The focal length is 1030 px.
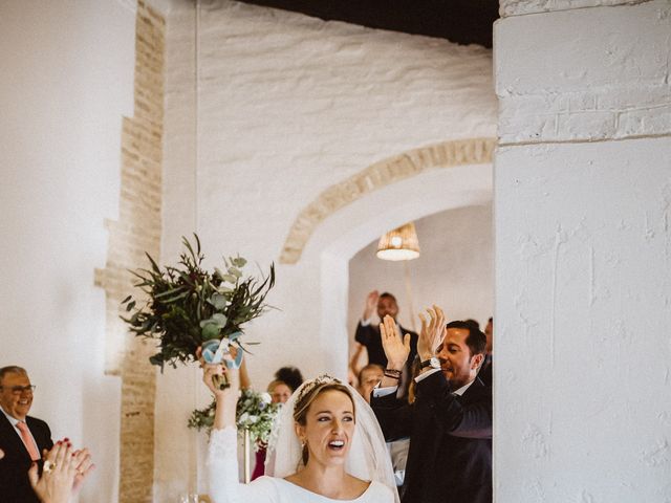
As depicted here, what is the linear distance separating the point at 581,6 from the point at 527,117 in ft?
1.06

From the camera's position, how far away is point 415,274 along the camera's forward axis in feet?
37.3

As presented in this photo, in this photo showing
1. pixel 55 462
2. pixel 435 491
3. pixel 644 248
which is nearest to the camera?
pixel 644 248

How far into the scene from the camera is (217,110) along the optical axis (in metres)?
8.34

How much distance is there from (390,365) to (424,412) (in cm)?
25

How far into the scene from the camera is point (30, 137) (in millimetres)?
6906

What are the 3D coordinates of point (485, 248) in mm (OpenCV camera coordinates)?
(1628, -28, 11102)

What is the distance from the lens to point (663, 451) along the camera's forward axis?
2.55 metres

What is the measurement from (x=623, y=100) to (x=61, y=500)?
197cm

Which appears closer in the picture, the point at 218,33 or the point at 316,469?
the point at 316,469

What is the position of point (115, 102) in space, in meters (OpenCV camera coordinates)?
(-1.70, -1.16, 7.94)

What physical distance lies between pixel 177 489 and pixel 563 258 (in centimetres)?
587

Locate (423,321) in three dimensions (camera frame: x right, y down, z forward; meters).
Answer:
(0.32, 0.26, 3.79)

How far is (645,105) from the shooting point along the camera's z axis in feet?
8.73

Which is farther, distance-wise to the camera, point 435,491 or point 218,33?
point 218,33

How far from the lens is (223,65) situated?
8.41 meters

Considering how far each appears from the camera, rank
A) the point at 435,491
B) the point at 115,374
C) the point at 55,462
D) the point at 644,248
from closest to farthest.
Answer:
the point at 644,248 → the point at 55,462 → the point at 435,491 → the point at 115,374

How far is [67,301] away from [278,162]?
6.58 feet

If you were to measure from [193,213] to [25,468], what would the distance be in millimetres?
2777

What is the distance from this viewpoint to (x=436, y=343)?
12.3 feet

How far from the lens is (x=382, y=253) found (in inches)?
332

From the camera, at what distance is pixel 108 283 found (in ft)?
25.1

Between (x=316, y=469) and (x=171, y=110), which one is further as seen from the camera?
(x=171, y=110)
